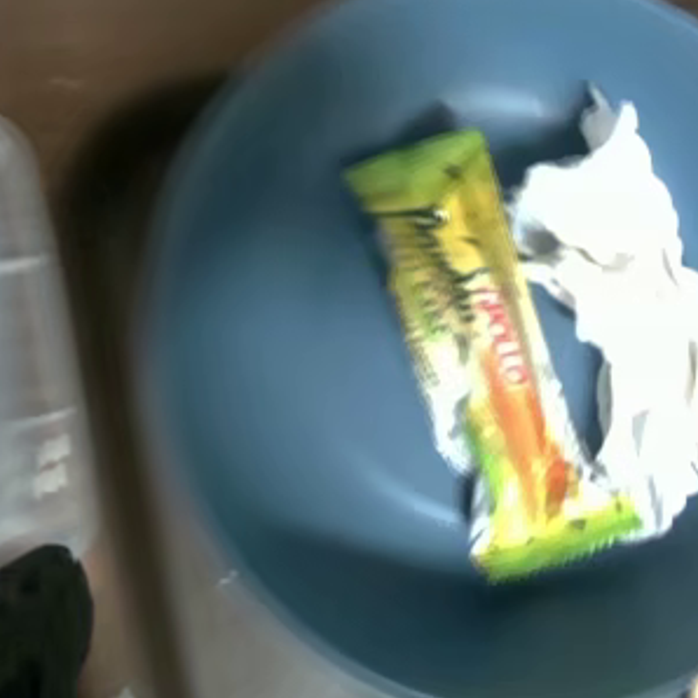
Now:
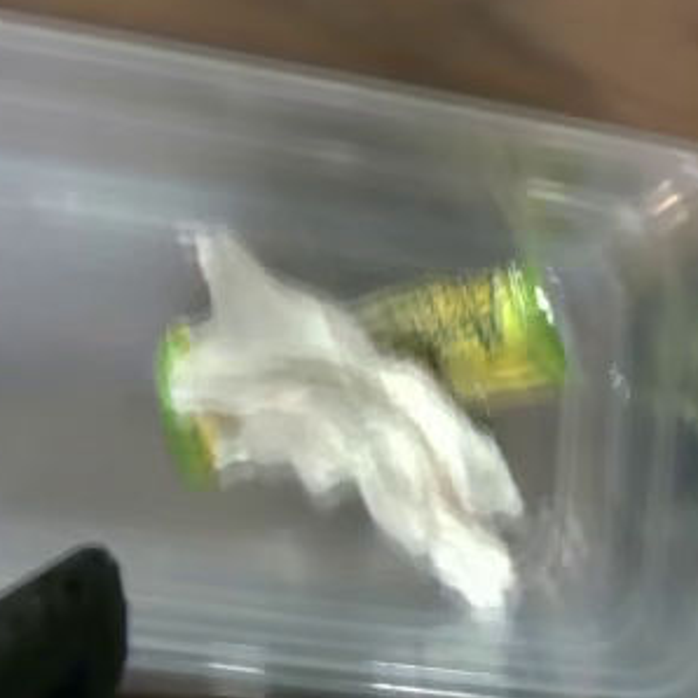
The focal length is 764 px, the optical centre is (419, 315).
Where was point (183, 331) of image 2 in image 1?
out of view
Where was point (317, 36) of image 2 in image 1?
out of view
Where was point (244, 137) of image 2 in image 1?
out of view
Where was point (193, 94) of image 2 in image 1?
out of view
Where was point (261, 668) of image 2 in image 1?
out of view
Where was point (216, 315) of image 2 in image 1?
out of view
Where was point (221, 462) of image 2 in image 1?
out of view
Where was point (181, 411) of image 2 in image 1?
out of view
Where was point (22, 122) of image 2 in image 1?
out of view
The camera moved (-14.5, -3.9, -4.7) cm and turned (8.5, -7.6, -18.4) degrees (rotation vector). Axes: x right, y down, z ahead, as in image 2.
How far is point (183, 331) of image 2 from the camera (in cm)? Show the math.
In image 1: out of view, so can't triangulate
Depth by eye ≈ 23.3 cm
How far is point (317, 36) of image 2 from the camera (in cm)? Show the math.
In image 1: out of view, so can't triangulate
Depth by eye ≈ 30.0 cm
